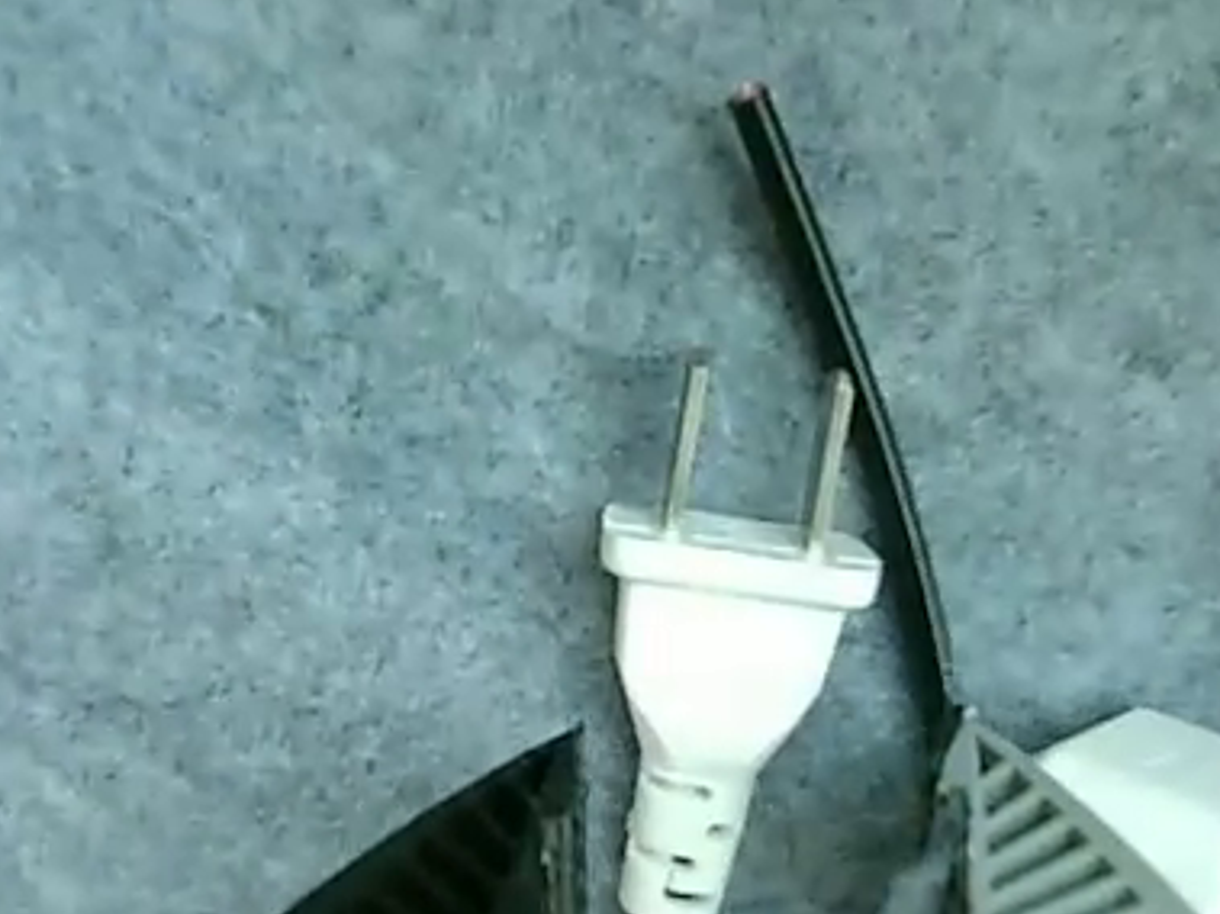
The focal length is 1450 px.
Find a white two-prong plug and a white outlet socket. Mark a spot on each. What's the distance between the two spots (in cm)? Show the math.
White two-prong plug: at (719, 645), depth ~ 12.1 cm
White outlet socket: at (1192, 809), depth ~ 12.2 cm
Difference across the image ~ 4.2 cm
Depth difference = 12.2 - 12.1 = 0.1 cm
Distance = sqrt(difference across the image**2 + depth difference**2) = sqrt(4.2**2 + 0.1**2) = 4.2 cm
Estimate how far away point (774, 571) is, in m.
0.12
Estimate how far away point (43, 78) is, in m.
0.12
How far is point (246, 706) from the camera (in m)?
0.13
